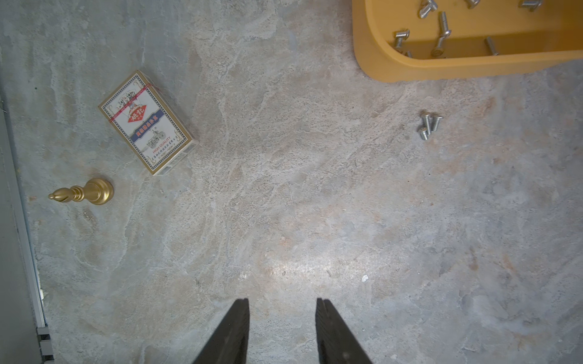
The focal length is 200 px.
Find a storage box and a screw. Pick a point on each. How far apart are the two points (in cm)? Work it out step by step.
Storage box: at (134, 108), depth ≈ 21.2 cm
Screw: at (489, 38), depth ≈ 21.7 cm
Difference across the image ≈ 38.0 cm
Depth difference = 21.7 - 21.2 = 0.5 cm
Total distance = √(difference across the image² + depth difference²) = √(38.0² + 0.5²) = 38.0 cm
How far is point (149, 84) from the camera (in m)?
0.210
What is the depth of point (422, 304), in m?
0.253
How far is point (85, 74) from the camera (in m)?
0.226
